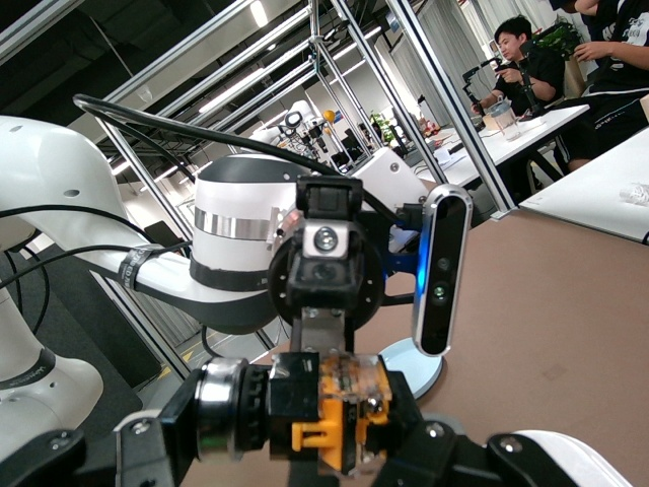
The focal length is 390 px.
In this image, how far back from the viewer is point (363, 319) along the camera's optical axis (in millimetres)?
204

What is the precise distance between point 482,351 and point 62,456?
72.1 centimetres

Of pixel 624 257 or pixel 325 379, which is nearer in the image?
pixel 325 379

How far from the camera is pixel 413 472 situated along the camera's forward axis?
90 millimetres

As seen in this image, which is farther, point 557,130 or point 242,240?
point 557,130

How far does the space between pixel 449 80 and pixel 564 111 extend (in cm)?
126.1

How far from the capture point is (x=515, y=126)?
2.157m

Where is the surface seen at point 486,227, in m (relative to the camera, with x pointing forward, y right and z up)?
(1.192, 0.485, 0.053)

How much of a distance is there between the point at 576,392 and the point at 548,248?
0.444 meters

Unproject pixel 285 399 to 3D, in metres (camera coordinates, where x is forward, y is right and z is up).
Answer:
(0.125, -0.013, -0.049)

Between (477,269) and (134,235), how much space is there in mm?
833

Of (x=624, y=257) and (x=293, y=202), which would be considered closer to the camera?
(x=293, y=202)

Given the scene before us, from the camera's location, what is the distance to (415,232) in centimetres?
23.5

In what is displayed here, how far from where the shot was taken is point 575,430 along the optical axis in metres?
0.484

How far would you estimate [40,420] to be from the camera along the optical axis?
556 millimetres

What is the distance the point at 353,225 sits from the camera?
16.0 centimetres

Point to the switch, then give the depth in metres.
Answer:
(345,406), 0.124 metres

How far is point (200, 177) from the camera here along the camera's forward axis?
1.024 feet
